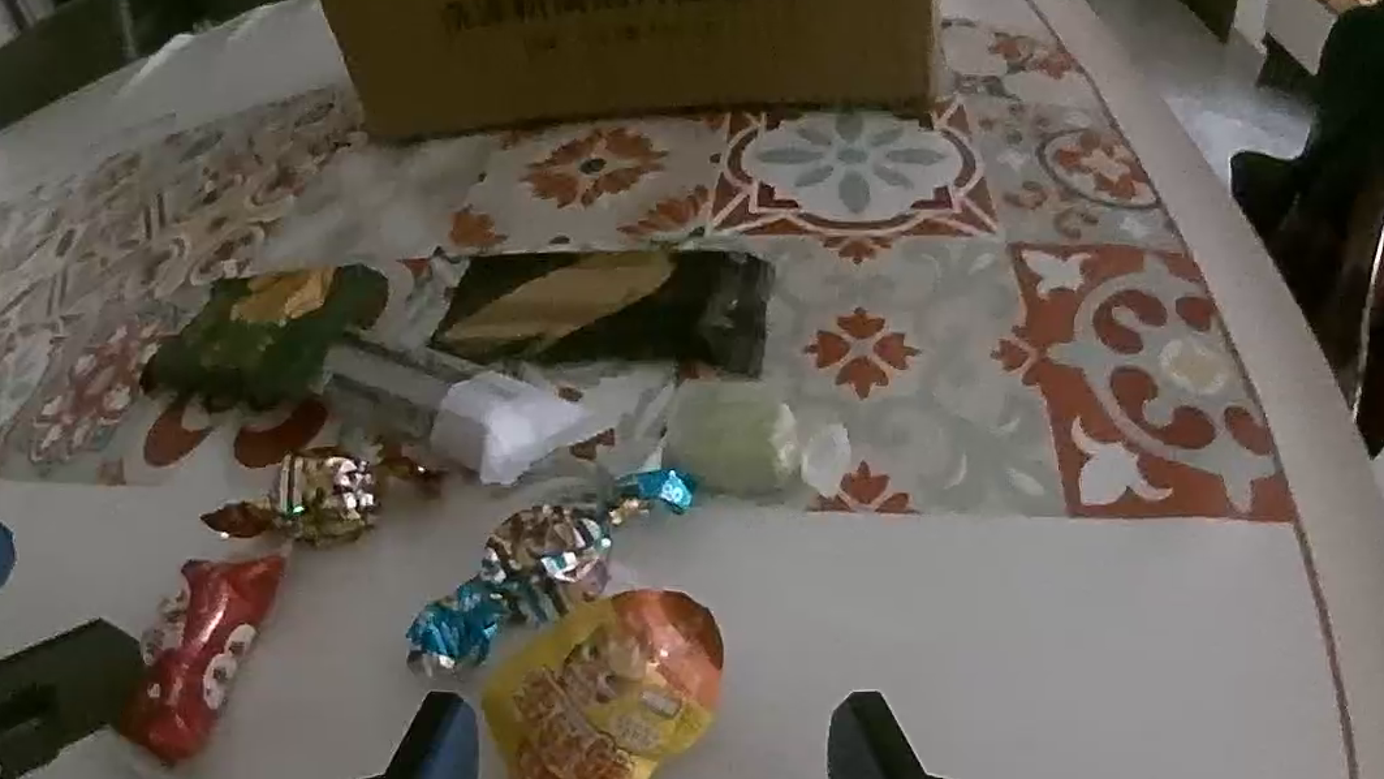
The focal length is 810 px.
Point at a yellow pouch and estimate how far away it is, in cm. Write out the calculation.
Pixel: (615, 685)
Endpoints: (548, 627), (658, 764)
Size in the image = √((658 − 548)² + (764 − 627)²) = 176 px
Physical size ≈ 3.0 cm
Distance = focal length × physical size ÷ size in the image = 810 × 3.0 ÷ 176 = 13.8 cm
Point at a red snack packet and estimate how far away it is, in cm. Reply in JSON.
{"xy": [202, 632], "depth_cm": 15.3}
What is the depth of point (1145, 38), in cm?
182.3
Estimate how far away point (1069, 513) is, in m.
0.15
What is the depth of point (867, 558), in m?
0.16
